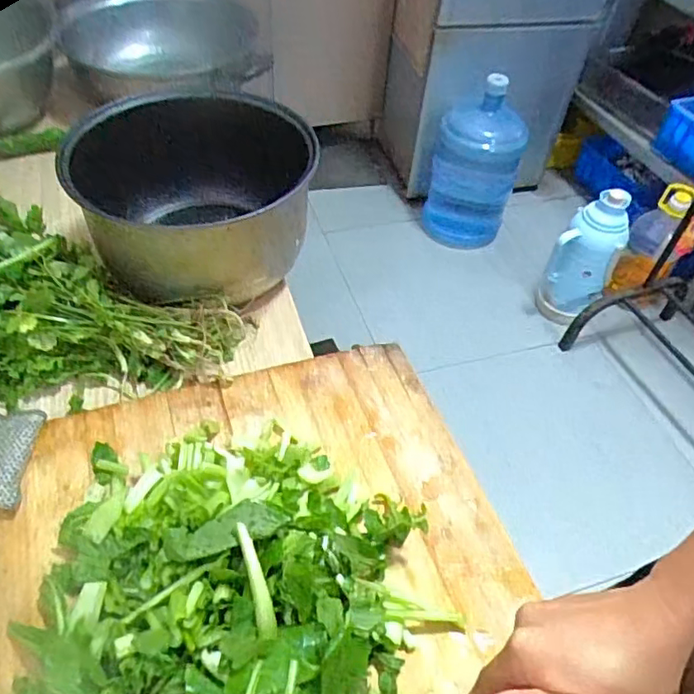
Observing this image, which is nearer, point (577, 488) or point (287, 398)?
point (287, 398)

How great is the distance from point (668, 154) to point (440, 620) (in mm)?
1579

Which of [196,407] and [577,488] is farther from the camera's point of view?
[577,488]

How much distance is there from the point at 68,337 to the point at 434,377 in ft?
3.614

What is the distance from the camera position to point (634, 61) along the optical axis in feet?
5.425

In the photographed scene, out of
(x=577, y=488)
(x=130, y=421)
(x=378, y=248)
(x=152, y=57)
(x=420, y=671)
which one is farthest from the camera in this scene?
(x=378, y=248)

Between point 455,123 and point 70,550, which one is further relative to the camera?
point 455,123

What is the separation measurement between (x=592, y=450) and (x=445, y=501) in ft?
3.731

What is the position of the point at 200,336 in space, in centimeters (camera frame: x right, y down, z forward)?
(-12.9, -0.9, 52.0)

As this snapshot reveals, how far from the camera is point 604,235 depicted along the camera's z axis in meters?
1.399

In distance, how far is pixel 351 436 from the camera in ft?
1.595

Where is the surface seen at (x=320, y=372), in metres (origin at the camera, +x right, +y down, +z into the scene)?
(-0.024, 0.022, 0.526)

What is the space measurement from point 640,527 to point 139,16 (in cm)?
143.0

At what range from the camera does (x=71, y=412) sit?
476mm

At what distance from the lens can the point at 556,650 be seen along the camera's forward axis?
28.4 cm

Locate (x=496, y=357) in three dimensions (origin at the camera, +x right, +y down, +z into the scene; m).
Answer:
(0.390, 0.027, 1.537)

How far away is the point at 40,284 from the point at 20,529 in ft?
0.674

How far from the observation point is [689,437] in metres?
1.399

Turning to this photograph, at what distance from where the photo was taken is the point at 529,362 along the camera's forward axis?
5.036ft

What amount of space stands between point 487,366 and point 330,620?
4.051 ft

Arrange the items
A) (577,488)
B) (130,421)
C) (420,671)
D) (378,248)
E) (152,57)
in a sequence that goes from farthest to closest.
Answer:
(378,248), (577,488), (152,57), (130,421), (420,671)

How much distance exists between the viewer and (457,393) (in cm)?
151.4

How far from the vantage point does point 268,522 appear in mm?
383
